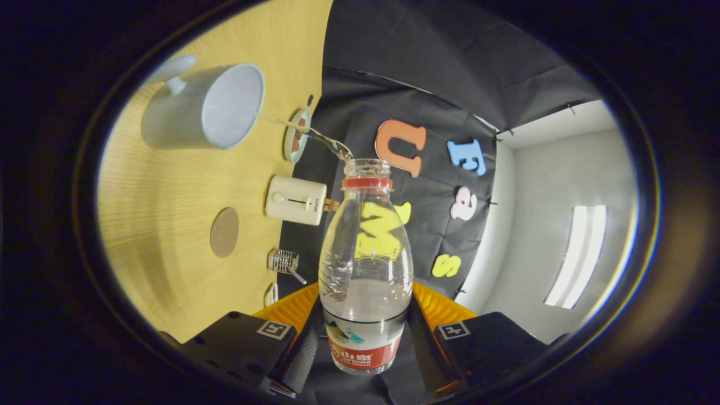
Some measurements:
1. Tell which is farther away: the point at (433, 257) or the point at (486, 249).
the point at (486, 249)
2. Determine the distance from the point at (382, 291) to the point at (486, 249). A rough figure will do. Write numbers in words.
one hundred eighty-seven centimetres
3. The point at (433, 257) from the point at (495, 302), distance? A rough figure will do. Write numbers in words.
one hundred fifty-eight centimetres
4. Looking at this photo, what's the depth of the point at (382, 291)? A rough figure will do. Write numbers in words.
nine centimetres
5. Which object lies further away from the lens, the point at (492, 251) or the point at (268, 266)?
the point at (492, 251)
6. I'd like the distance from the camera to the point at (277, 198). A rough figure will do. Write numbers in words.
forty-four centimetres
